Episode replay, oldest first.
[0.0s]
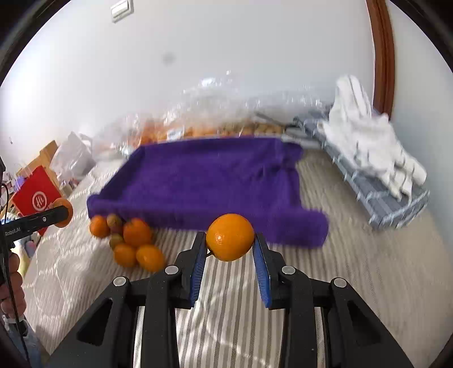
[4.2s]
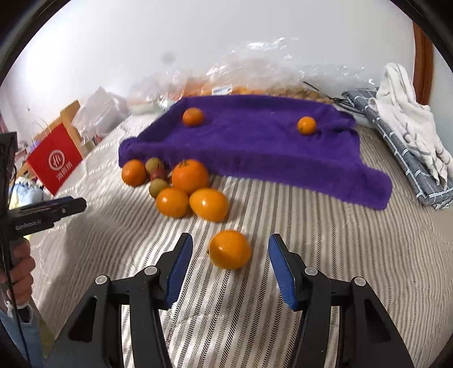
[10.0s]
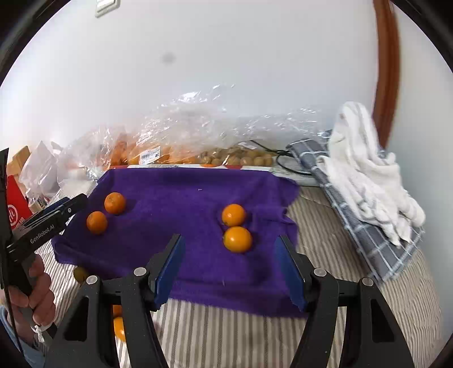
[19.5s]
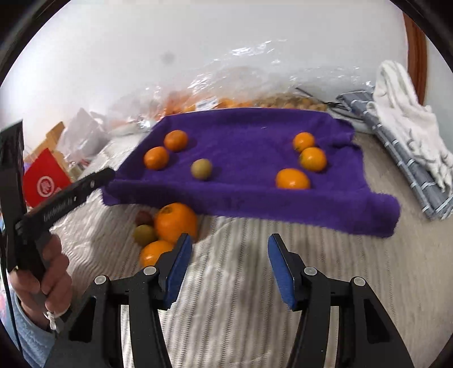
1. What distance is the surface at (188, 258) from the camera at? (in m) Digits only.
0.100
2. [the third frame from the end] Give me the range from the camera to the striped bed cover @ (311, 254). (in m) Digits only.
0.137
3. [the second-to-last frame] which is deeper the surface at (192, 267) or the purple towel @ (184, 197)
purple towel @ (184, 197)
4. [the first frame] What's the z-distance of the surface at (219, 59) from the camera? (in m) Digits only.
0.380
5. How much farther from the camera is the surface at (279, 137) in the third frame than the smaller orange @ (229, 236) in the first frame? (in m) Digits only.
0.233
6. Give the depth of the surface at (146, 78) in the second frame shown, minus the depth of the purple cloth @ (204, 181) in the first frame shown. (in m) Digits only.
0.089
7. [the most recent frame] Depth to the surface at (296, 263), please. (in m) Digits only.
0.081
